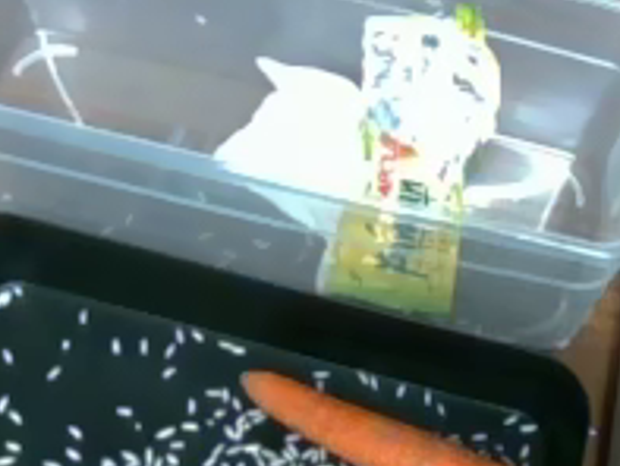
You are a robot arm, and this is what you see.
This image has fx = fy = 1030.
Could you work out the distance between the point at (250, 269) and the point at (58, 388)? In cm, please. Answer: 9.2 centimetres.
Find the distance between the point at (4, 281) and the camera. In cm, please. Answer: 46.5 centimetres.
Tell me if the point at (58, 388) is beyond 90 centimetres from the camera. Answer: No.
The point at (206, 341) is how far from the camera? In cm, please. Answer: 45.1 centimetres.
Now find how far the point at (310, 407) is from the point at (39, 70). In cm, please. Answer: 22.6 centimetres.
does the point at (250, 269) sit further than 110 centimetres away from the lens Answer: No.
